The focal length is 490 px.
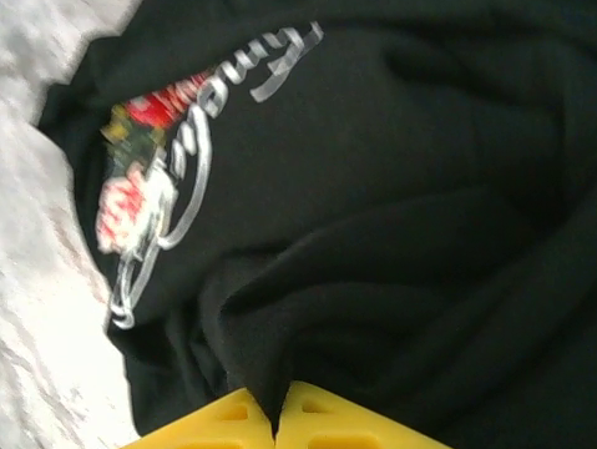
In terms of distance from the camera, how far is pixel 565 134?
0.533 ft

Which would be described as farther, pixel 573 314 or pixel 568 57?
pixel 568 57

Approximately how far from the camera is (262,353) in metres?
0.089

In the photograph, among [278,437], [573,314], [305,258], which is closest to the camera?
[278,437]

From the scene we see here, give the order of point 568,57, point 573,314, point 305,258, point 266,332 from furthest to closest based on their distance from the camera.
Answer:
point 568,57 > point 573,314 > point 305,258 > point 266,332

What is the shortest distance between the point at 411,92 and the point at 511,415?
10.0 centimetres

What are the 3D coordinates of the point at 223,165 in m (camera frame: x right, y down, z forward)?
(-0.028, -0.022, 0.178)

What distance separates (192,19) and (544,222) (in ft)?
0.782

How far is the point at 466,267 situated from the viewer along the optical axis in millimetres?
147

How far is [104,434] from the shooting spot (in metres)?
0.343

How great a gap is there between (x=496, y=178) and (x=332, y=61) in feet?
0.224

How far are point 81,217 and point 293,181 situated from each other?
0.248m

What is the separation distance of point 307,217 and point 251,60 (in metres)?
0.080

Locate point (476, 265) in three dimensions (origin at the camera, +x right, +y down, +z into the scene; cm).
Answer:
(5.3, 1.2, 14.9)

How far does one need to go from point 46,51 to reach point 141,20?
20.0 cm

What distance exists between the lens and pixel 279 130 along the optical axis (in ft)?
0.556

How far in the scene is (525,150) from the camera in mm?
160

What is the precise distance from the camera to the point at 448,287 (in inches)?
5.61

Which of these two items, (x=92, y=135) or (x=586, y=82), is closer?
(x=586, y=82)

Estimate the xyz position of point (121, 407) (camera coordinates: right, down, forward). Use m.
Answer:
(-0.126, 0.130, 0.338)

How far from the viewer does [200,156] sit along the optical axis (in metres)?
0.188

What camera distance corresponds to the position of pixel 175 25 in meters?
0.311

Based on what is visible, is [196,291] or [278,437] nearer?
[278,437]
